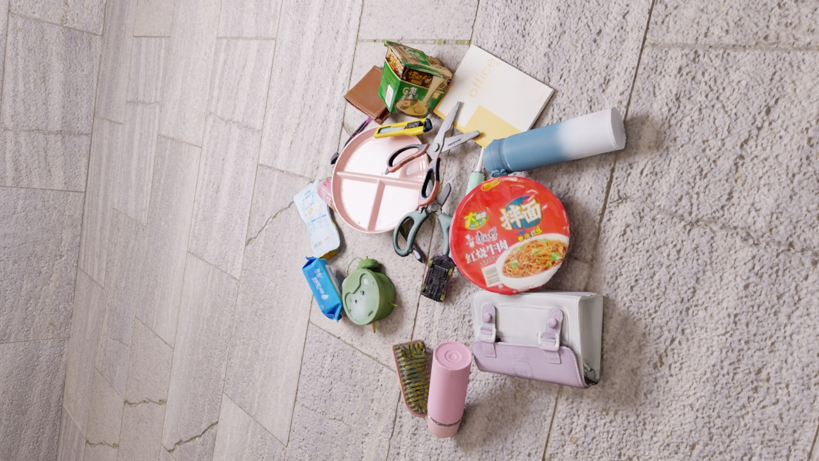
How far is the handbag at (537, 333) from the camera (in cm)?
93.6
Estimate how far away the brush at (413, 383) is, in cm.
113.7
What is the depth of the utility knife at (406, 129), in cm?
114.7
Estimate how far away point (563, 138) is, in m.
0.889
